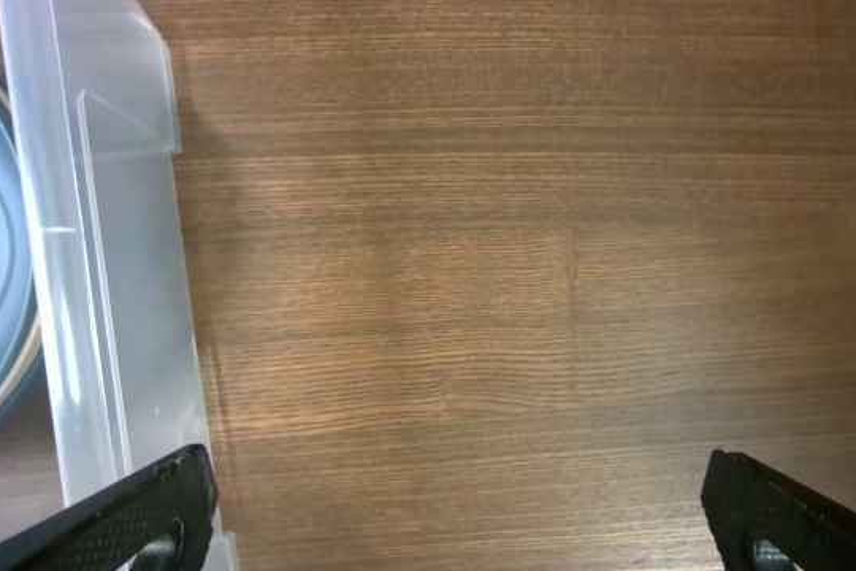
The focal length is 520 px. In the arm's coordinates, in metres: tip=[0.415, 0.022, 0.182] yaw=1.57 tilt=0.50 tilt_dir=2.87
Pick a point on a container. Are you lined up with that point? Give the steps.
Container: at (87, 57)
Spot straight below the gripper: (423, 363)
Offset right in the image ~ -0.115 m
Offset up in the image ~ 0.111 m
Image right, in the arm's axes = (cos(yaw), sin(yaw)) = (cos(1.57), sin(1.57)) = (0.001, 1.000)
Image up, in the arm's axes = (-sin(yaw), cos(yaw)) = (-1.000, 0.001)
Move = offset right * image right + offset up * image up = -0.115 * (0.001, 1.000) + 0.111 * (-1.000, 0.001) = (-0.111, -0.115) m
Target = tip + move = (0.415, 0.022) + (-0.111, -0.115) = (0.304, -0.093) m
Distance to move = sqrt((-0.111)**2 + (-0.115)**2) = 0.160 m
Lined up (within 0.02 m)? 0.160 >= 0.02, so no
